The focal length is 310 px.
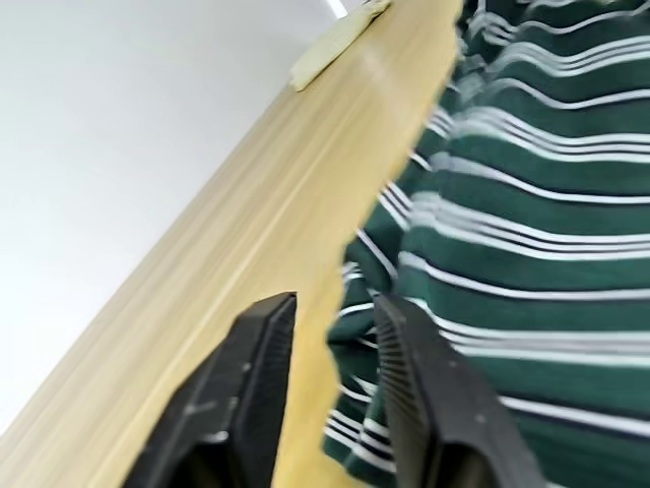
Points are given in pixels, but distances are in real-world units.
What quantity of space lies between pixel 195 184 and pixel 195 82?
18.9 cm

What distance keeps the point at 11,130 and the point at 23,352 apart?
31.6 centimetres

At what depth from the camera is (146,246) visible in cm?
53.4

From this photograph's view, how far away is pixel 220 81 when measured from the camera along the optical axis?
607 millimetres

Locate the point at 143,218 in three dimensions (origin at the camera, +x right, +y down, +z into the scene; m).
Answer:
(-0.317, -0.079, 0.532)

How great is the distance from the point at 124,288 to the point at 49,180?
0.189 m

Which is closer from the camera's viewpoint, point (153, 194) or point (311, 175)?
point (311, 175)

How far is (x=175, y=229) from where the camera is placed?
21.86 inches

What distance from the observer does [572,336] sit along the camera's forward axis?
4.09 inches

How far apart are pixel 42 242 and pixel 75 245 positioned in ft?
0.130

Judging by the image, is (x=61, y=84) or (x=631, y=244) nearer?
(x=631, y=244)

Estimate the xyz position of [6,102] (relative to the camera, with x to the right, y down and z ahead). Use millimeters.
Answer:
(-450, -227, 418)

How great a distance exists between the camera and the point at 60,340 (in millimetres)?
467

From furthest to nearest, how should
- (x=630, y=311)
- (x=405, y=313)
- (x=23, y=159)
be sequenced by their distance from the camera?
(x=23, y=159), (x=630, y=311), (x=405, y=313)

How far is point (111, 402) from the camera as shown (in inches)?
11.44

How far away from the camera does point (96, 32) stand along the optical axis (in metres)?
0.483

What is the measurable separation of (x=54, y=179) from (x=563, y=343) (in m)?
0.618

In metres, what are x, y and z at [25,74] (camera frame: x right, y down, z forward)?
(-0.437, -0.274, 0.432)

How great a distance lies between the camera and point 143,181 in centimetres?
53.0

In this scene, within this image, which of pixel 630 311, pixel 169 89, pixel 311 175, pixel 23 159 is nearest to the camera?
pixel 630 311

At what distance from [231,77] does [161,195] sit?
0.924 ft

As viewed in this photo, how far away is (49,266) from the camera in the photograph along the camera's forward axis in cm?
45.5

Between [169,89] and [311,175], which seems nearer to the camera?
[311,175]
